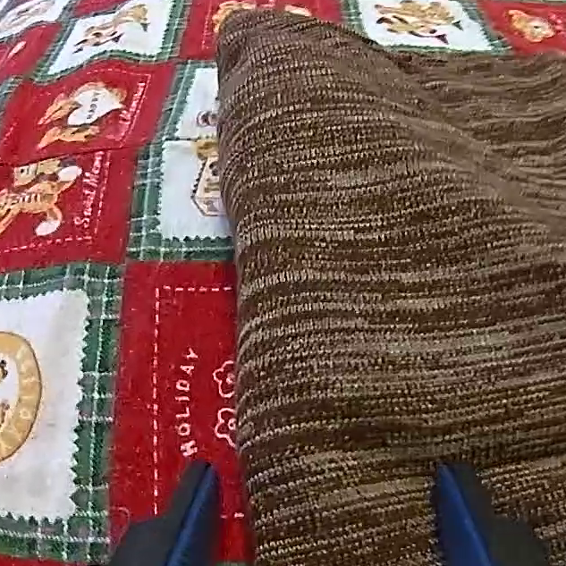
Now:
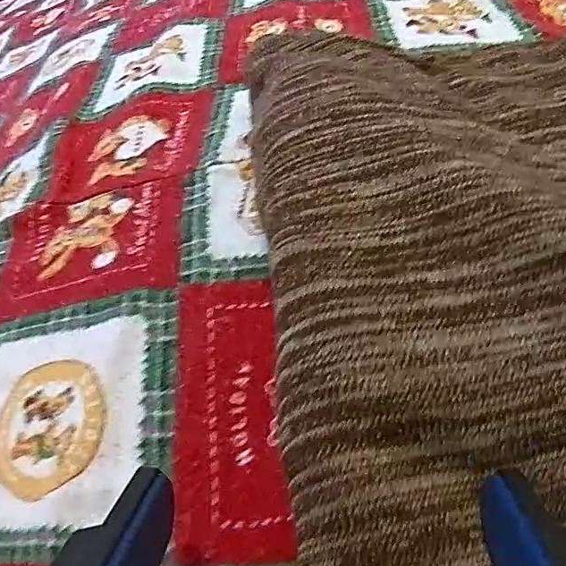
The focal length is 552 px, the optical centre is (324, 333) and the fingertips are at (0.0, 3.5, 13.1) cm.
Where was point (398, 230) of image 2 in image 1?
[374, 226]
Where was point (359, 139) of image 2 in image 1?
[340, 128]
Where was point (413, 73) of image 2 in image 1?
[392, 69]
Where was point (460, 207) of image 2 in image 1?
[439, 209]
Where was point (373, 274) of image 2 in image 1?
[347, 269]
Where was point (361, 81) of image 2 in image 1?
[343, 70]
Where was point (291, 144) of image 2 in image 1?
[267, 124]
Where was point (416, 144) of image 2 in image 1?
[397, 140]
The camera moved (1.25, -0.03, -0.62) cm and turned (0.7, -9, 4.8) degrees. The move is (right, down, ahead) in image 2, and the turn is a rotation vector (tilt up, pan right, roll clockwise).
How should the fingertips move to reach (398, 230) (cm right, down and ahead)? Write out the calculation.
Same point in image 1: (374, 226)
Lens distortion: small
Without the rotation = (374, 226) rotated by (-0.7, 9, -4.8) degrees = (454, 223)
Shift in x = 454 - 398 = 56 px
Pixels from centre = 454 - 324 = 130 px
Depth = (focal length * move right - pixels from centre * move ahead) / shift = (552 * 1.25 - 130 * (-0.62)) / 56 = (690 - (-80.6)) / 56 = 770.6 / 56 = 13.8 cm
Right of the camera = (x - centre x) * depth / focal length = (398 - 324) * 13.8 / 552 = 1.9 cm
Down from the camera = (y - centre y) * depth / focal length = (230 - 333) * 13.8 / 552 = -2.6 cm
From the fingertips = (right, down, depth) - fingertips = (1.9, -2.6, 13.8) - (0.0, 3.5, 13.1) = (1.9, -6.1, 0.7) cm
Between the fingers? no
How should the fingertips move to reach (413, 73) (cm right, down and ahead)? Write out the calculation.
Same point in image 1: (392, 69)
Lens distortion: too large to triangulate
Depth by eye: about 19.0 cm
Right of the camera: about 3.3 cm
Down from the camera: about -9.8 cm
From the fingertips = (right, down, depth) - fingertips = (3.3, -9.8, 19.0) - (0.0, 3.5, 13.1) = (3.3, -13.3, 5.9) cm
Between the fingers? no
